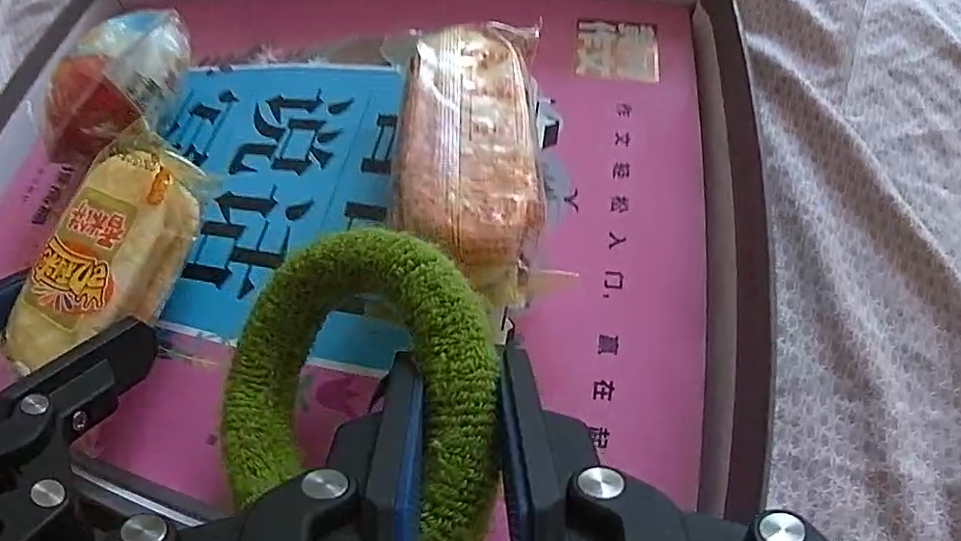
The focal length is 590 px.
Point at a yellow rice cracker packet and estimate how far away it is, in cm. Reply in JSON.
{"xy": [115, 256], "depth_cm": 15.4}
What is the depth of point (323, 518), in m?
0.070
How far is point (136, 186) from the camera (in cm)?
16.3
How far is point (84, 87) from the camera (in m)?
0.176
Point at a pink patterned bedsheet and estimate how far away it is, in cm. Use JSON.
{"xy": [952, 24], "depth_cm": 20.7}
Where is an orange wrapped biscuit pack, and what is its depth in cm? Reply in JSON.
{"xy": [470, 149], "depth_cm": 16.0}
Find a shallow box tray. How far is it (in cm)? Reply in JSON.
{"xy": [744, 160], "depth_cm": 15.7}
